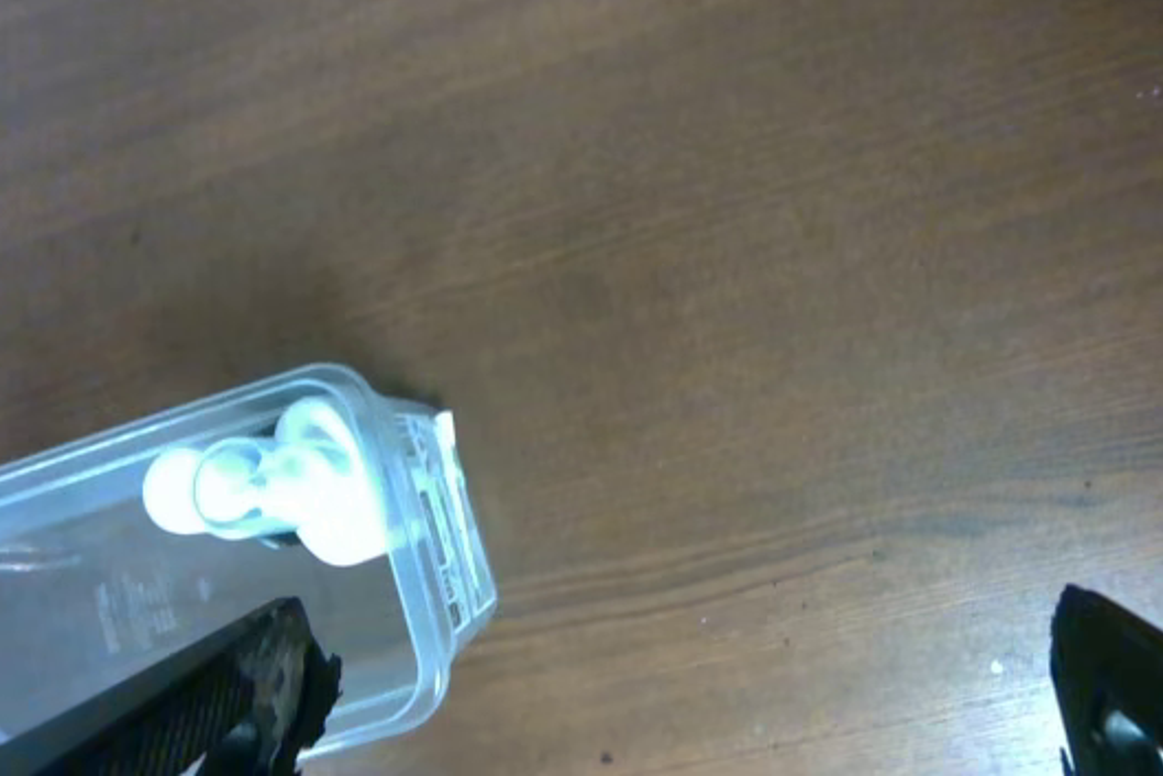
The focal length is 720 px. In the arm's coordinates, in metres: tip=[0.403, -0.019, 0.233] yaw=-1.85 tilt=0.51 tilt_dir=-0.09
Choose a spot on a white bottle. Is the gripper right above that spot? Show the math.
White bottle: at (289, 482)
Going straight down, the gripper lands at: (712, 490)
Offset right in the picture ≈ -0.142 m
Offset up in the picture ≈ 0.010 m
Picture right, in the arm's axes = (cos(yaw), sin(yaw)) = (cos(-1.85), sin(-1.85)) = (-0.276, -0.961)
Picture up, in the arm's axes = (-sin(yaw), cos(yaw)) = (0.961, -0.276)
Move = offset right × picture right + offset up × picture up = -0.142 × (-0.276, -0.961) + 0.010 × (0.961, -0.276) = (0.049, 0.134) m
Goal = tip + move = (0.403, -0.019) + (0.049, 0.134) = (0.452, 0.115) m
Length of the move = √(0.049² + 0.134²) = 0.143 m
Lined up (within 0.02 m)? 0.143 ≥ 0.02, so no
